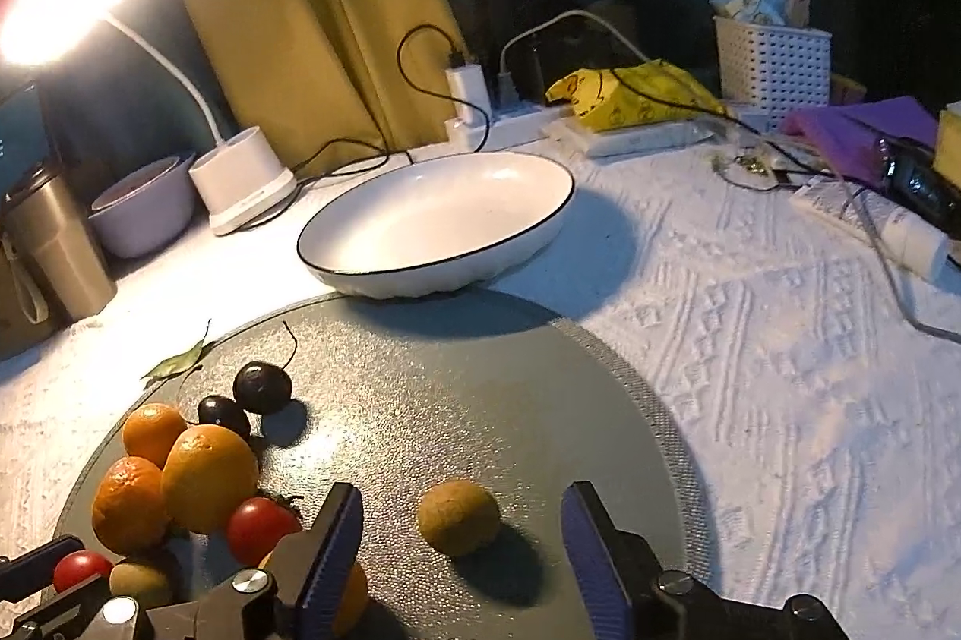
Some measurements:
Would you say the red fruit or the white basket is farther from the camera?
the white basket
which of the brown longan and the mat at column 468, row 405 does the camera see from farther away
the mat
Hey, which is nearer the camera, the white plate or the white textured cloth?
the white textured cloth
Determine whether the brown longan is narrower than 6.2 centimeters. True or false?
true
